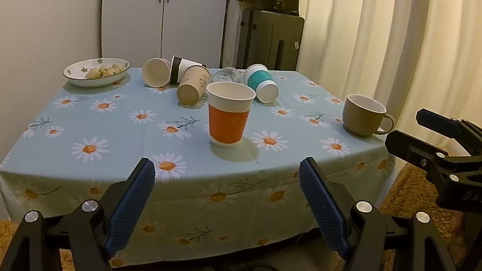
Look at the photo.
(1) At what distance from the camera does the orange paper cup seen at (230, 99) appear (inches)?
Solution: 12.5 in
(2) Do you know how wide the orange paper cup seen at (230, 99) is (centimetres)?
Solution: 6.0 cm
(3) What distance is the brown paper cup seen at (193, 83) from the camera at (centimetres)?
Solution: 47.3 cm
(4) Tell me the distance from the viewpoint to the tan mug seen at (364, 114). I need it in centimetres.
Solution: 40.5 cm
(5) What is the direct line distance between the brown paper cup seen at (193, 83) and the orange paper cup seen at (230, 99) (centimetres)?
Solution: 17.7 cm
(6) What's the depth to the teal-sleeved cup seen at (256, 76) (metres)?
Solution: 0.553 m
